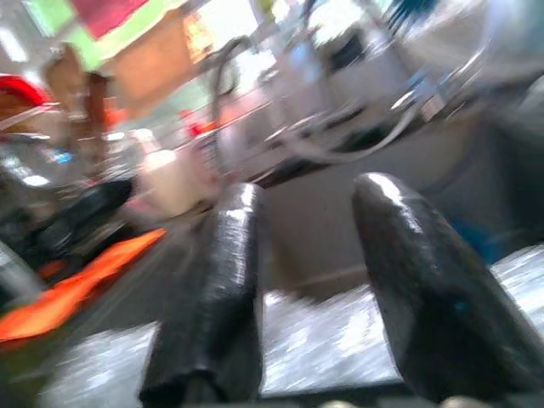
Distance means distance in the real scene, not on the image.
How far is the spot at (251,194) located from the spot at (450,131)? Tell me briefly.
About 0.516 m.
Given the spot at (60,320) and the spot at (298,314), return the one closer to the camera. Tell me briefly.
The spot at (298,314).
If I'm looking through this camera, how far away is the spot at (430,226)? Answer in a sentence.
It's about 0.065 m away.
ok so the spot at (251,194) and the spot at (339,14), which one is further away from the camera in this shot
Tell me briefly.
The spot at (339,14).
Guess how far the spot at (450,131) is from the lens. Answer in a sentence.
I'd estimate 0.510 m.
